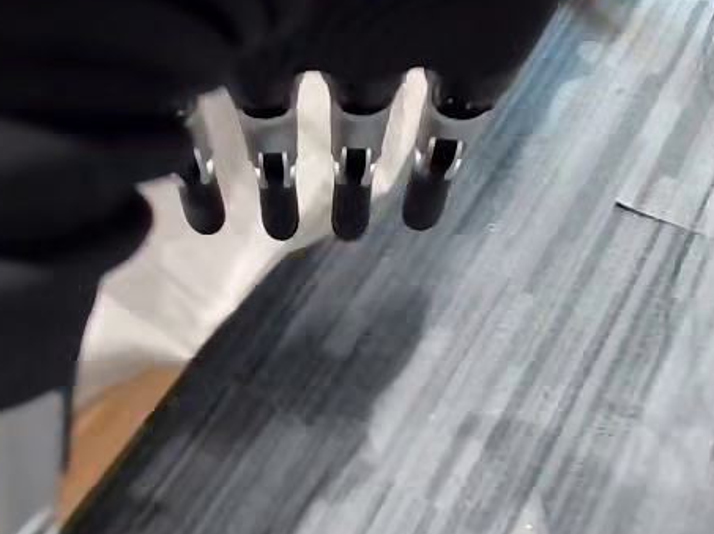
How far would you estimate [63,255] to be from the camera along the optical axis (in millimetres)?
61

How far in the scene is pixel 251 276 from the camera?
1.071ft

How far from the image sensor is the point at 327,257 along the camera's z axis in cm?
77.3

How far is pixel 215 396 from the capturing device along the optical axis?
0.666m

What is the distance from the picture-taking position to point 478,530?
516 millimetres

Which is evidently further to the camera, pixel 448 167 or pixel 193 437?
pixel 193 437

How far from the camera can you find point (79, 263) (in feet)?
0.205

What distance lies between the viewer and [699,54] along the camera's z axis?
874mm

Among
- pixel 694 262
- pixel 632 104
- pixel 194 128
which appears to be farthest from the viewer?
pixel 632 104

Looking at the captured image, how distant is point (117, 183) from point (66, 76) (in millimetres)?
13

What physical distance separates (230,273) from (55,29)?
27.1 centimetres

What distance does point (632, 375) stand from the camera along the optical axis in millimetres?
582

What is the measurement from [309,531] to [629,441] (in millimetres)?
380

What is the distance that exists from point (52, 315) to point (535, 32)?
0.271ft

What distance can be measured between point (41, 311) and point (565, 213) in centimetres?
75.9

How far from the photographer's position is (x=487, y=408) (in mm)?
590

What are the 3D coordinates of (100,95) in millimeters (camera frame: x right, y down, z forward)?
(-28, -19, 57)

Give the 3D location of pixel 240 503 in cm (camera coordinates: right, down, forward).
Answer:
(-14.5, 29.4, 57.6)

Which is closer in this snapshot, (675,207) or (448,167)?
(448,167)

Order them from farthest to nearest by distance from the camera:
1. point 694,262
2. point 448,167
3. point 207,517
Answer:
point 694,262 > point 207,517 > point 448,167

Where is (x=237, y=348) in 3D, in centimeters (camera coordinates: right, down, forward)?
(-17.5, 12.0, 70.5)

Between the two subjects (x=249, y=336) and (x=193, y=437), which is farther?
(x=249, y=336)

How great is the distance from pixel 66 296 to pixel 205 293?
247 mm
